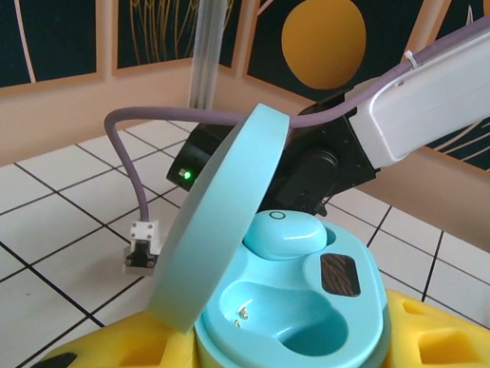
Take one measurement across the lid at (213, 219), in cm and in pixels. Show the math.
Real size ~ 5.0 cm
Opposite edges: (161, 321), (271, 108)
Size in pixels = sqrt((271 - 161)**2 + (321 - 108)**2) = 240 px
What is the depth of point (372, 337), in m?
0.069
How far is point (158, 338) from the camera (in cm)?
6.9
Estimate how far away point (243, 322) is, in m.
0.076
